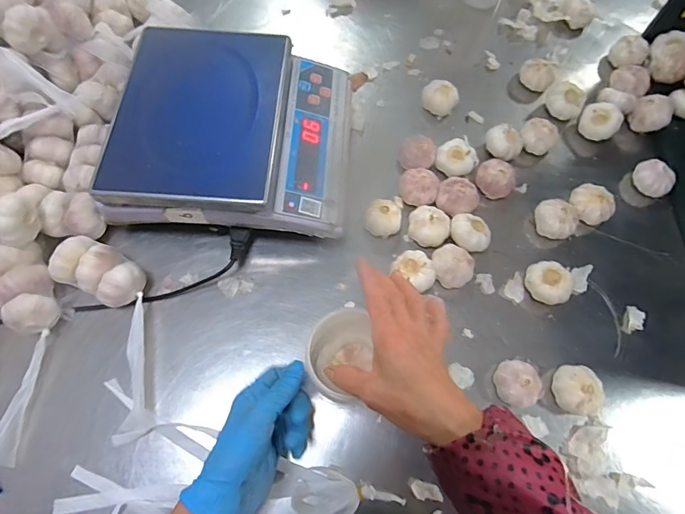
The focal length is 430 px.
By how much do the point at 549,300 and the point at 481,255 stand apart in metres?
0.109

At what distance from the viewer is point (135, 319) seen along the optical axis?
0.519 m

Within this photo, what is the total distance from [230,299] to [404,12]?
0.612 metres

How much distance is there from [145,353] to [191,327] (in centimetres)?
6.3

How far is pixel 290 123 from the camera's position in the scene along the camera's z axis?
590mm

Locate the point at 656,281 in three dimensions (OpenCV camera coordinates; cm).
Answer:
(45.0, 3.5, 60.9)

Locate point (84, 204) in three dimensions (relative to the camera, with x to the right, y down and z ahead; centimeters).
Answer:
(-32.8, -6.7, 54.2)

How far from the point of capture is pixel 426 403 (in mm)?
332

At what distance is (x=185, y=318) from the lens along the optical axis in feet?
1.816

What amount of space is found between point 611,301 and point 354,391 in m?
0.428

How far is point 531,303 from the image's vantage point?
0.584 meters

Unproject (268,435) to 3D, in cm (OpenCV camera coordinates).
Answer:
(-6.5, 15.7, 37.6)

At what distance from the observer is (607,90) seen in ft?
2.287

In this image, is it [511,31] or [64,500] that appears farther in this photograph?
[511,31]

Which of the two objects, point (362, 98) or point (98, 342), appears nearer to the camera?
point (98, 342)

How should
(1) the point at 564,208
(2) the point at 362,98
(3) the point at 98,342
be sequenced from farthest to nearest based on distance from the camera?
(2) the point at 362,98
(1) the point at 564,208
(3) the point at 98,342

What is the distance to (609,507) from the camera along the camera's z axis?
1.625ft

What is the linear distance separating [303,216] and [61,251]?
0.300 metres

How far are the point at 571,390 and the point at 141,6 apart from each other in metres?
0.850

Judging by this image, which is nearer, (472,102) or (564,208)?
(564,208)

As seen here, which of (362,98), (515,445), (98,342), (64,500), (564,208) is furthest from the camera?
(362,98)

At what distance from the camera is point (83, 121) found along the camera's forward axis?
0.605 m

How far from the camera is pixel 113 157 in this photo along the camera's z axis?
1.685ft
